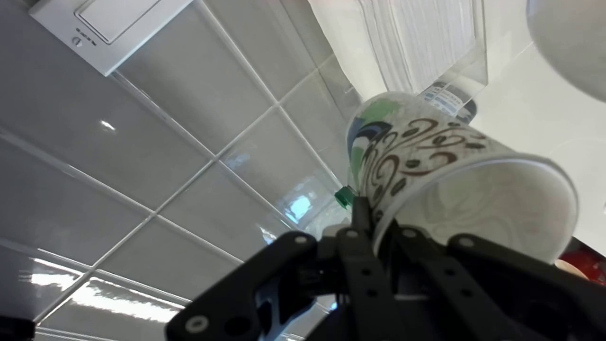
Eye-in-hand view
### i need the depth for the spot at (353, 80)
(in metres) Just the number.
0.398

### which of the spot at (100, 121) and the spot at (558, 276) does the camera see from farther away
spot at (100, 121)

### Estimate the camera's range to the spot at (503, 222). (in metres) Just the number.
0.177

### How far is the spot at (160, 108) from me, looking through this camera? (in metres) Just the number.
0.367

